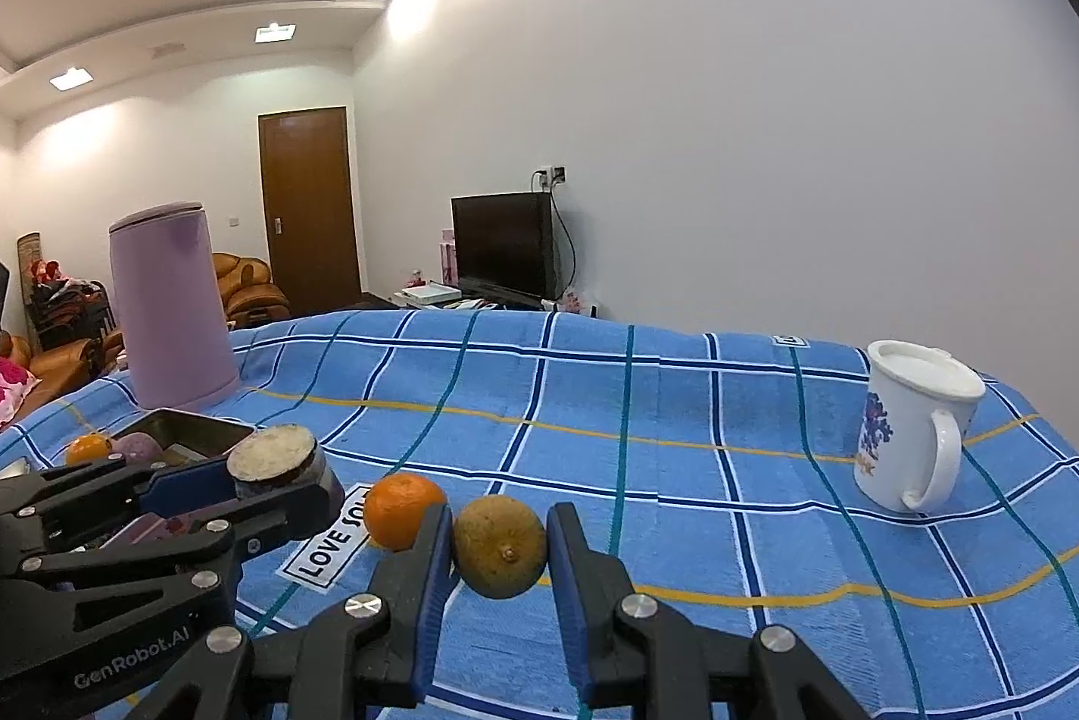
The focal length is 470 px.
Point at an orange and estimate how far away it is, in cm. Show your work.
Position in the image: (395, 505)
Edge pixels: (373, 539), (424, 476)
Apparent size = √((424 − 373)² + (539 − 476)²) = 81 px
Physical size ≈ 4.5 cm
Depth = focal length × physical size / apparent size = 470 × 4.5 / 81 = 26.1 cm
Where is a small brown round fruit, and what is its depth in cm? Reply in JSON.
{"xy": [500, 540], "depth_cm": 11.0}
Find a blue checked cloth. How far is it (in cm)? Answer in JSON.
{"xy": [702, 458], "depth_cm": 31.2}
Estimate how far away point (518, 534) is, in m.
0.111
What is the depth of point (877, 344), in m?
0.248
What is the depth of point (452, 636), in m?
0.190
